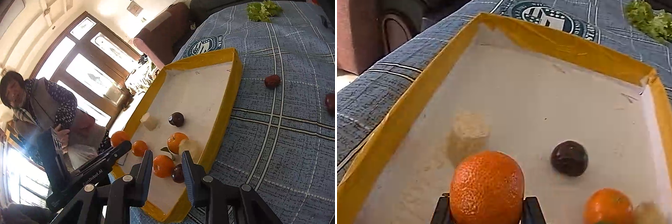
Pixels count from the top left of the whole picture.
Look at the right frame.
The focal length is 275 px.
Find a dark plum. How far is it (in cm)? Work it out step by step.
Pixel: (569, 158)
Edge pixels: (562, 174), (578, 142)
Size in the image = √((578 - 562)² + (174 - 142)²) = 36 px
Real size ≈ 2.7 cm
Depth = focal length · real size / size in the image = 275 · 2.7 / 36 = 20.6 cm
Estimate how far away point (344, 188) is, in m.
0.13
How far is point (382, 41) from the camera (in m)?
1.35
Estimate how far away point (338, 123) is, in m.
0.20
